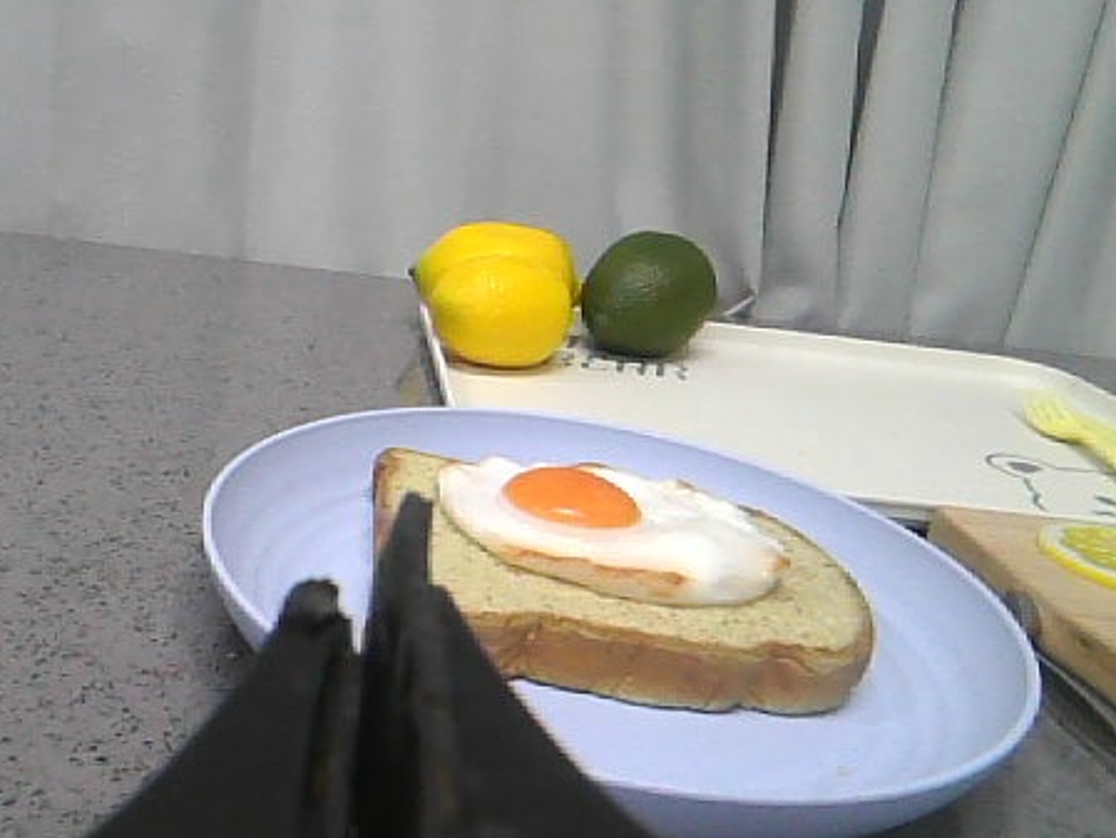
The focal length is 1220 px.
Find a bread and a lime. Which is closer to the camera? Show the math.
Bread: at (781, 652), depth ≈ 31.5 cm
Lime: at (647, 297), depth ≈ 63.6 cm
Depths: 31.5 < 63.6
Closer to the camera: bread
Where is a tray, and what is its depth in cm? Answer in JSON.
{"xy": [908, 428], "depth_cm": 60.5}
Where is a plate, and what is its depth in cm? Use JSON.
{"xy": [940, 709], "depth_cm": 32.2}
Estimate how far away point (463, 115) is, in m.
0.769
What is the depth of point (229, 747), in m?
0.083
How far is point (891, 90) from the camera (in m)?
0.778
